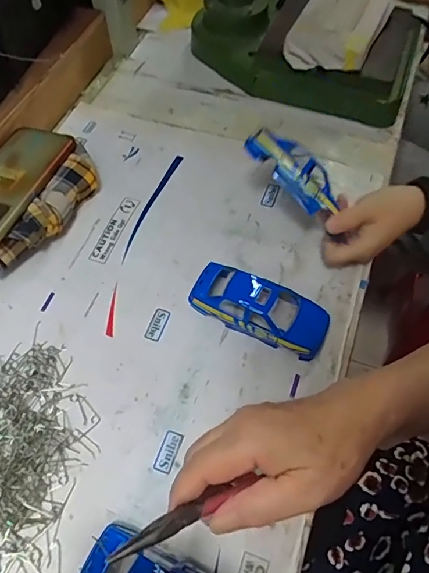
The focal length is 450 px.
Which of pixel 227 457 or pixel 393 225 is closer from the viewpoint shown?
pixel 227 457

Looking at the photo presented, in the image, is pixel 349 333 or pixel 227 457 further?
pixel 349 333

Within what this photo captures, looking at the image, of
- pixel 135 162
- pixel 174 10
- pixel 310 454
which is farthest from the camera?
pixel 174 10

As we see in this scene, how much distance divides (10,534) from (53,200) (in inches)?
11.87

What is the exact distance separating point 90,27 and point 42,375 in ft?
1.494

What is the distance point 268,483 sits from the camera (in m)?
0.258

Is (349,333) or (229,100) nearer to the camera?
(349,333)

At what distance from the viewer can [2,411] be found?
390 mm

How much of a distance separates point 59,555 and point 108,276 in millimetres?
246

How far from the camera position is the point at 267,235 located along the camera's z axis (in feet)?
1.600

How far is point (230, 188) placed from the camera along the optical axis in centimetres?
52.5

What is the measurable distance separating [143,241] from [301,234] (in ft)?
0.559

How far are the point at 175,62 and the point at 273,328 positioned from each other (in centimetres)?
43.5

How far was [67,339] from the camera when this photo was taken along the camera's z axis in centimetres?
43.1

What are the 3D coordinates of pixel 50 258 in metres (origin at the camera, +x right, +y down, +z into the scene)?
(-0.174, -0.030, 0.481)

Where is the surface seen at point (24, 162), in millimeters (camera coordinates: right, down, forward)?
(-198, -129, 474)

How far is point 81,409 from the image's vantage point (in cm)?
39.4

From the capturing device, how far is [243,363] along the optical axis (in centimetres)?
41.6

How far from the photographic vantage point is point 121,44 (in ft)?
2.129

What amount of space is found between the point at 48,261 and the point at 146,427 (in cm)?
20.8

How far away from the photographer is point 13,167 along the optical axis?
47.0 cm

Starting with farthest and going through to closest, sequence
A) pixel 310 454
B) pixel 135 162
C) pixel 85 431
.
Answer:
pixel 135 162 > pixel 85 431 > pixel 310 454

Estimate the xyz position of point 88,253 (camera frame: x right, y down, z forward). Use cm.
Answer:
(-13.3, -3.5, 48.1)
